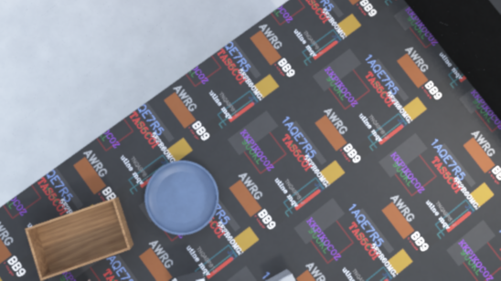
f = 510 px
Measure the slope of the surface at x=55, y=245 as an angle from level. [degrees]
0

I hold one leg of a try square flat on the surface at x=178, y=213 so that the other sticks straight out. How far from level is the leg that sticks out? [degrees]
90

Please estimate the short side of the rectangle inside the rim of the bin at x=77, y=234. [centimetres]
8.1

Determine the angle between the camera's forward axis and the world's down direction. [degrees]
9

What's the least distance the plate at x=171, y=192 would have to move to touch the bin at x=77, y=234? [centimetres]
4.2

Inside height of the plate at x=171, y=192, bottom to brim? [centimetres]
1.2

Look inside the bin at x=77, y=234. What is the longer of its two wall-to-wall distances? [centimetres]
14.7

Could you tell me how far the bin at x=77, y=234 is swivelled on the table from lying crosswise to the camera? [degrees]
19

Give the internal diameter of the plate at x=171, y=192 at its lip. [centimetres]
12.4

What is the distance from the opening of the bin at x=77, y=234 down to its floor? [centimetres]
5.3

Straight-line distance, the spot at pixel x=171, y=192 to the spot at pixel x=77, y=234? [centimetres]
18.0

